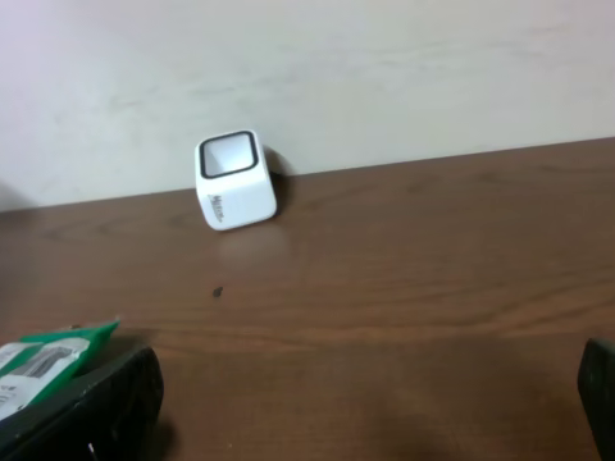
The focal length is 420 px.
What forward distance along the gripper's axis separates the fingertips from the barcode at (40, 363) (inches)? Leave out the unit. 6.3
Is the barcode at (40, 363) leftward or rightward of the gripper? left
